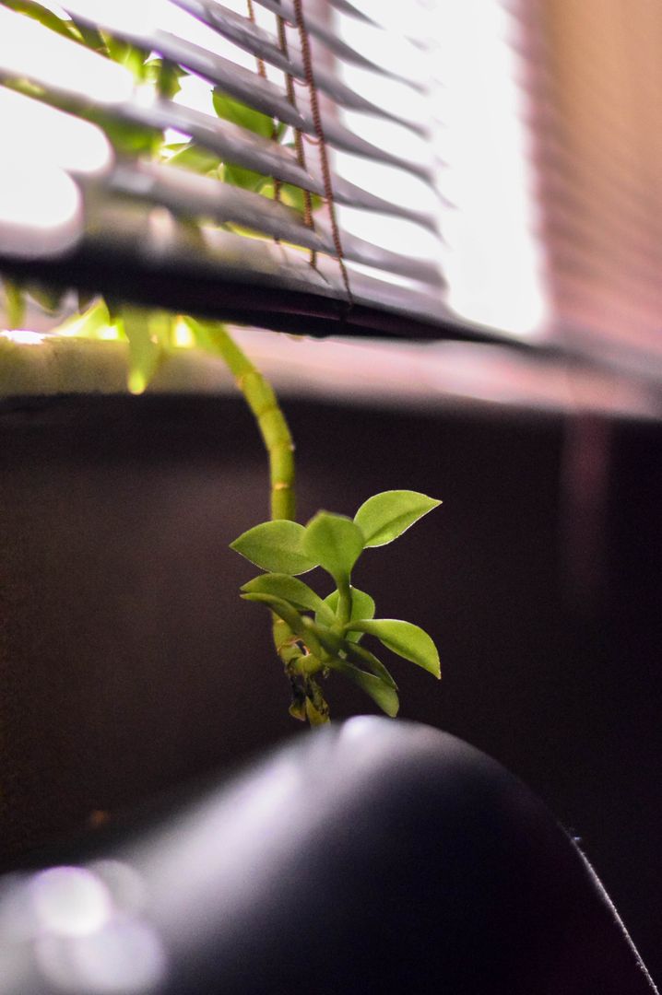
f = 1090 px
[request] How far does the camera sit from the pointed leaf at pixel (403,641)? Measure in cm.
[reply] 37.2
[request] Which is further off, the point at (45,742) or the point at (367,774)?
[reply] point at (45,742)
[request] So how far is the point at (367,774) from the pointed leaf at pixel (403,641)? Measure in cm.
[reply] 6.1
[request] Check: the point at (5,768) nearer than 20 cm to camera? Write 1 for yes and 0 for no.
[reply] 0
